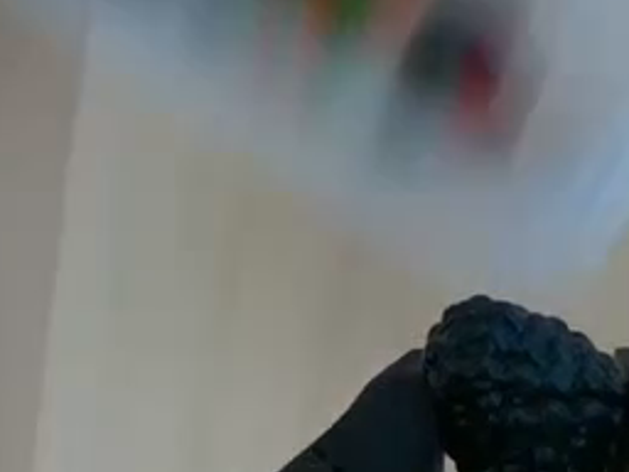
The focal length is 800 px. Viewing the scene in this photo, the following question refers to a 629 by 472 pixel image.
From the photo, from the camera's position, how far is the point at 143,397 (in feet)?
0.72

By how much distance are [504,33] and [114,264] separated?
0.397 feet

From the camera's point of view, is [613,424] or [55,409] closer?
[613,424]

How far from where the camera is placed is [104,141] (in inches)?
8.47

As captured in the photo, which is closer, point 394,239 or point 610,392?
point 610,392

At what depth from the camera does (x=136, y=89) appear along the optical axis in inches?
8.43

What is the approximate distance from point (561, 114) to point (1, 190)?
0.15 metres

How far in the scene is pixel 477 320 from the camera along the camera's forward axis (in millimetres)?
92

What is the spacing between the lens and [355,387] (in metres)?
0.22

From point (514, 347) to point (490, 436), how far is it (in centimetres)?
1.0

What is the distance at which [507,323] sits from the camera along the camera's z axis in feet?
0.30

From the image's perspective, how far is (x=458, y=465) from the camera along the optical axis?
0.287ft

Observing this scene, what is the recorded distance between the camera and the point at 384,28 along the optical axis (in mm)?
214

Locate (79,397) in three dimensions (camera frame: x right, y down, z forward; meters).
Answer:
(-0.060, 0.042, 0.221)

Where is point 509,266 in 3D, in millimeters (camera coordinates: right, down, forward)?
(56, 9, 220)

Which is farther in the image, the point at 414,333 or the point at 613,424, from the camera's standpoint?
the point at 414,333

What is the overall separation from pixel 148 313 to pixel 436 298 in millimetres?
77

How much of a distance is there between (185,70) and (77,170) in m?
0.04

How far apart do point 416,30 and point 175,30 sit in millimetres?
62

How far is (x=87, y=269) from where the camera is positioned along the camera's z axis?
0.715ft

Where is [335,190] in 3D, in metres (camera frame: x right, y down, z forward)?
(0.006, -0.012, 0.217)
